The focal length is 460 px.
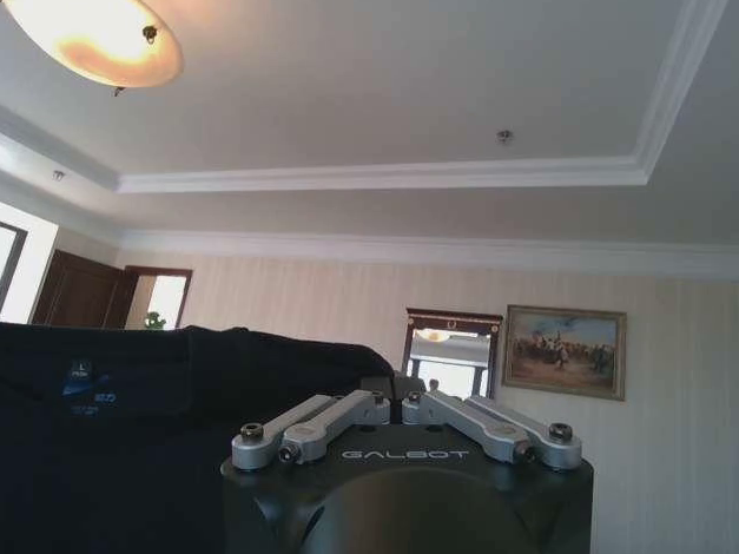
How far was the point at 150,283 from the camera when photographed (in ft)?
16.175

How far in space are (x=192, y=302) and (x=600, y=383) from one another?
364.0cm

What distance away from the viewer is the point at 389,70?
2.085m

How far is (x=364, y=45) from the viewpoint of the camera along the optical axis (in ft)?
6.423

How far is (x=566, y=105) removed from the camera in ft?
7.006

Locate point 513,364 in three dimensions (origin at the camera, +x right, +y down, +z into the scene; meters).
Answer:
(1.044, 0.640, 3.354)

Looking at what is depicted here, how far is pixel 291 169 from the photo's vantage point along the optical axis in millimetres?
3205

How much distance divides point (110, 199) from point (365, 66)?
3.042m

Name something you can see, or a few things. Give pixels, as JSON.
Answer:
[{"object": "shirt", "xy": [138, 441]}]

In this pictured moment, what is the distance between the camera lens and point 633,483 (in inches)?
114.91

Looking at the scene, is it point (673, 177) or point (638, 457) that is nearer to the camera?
point (673, 177)

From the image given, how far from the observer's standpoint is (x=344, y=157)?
2.939 meters

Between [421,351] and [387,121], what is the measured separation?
181.3cm

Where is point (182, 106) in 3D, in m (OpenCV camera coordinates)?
(-1.070, -0.973, 2.614)

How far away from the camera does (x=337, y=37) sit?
193.3 cm

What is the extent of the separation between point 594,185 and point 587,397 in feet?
4.837

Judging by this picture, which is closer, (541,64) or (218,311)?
(541,64)
